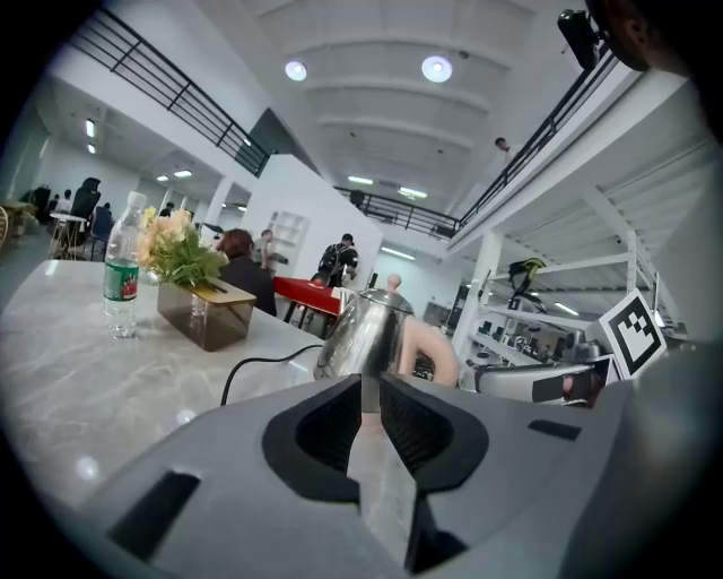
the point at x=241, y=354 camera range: 0.27 m
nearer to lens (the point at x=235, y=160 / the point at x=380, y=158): the point at x=235, y=160
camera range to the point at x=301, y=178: 3.61 m
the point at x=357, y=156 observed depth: 4.65 m
